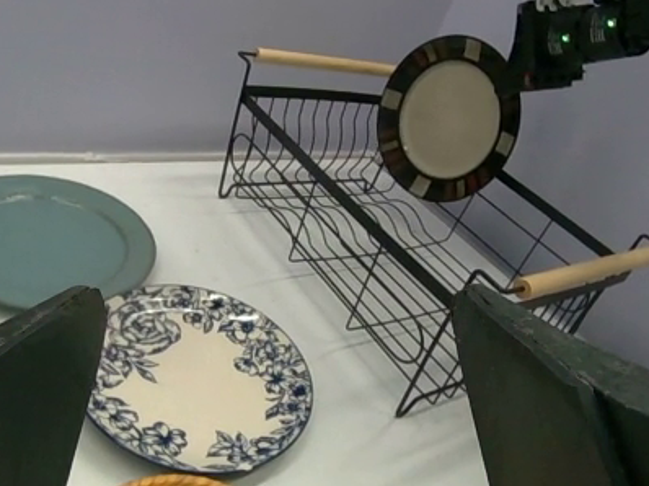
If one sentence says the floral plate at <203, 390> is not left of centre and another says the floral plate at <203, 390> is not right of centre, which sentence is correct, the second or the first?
The second
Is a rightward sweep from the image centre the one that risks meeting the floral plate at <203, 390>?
No
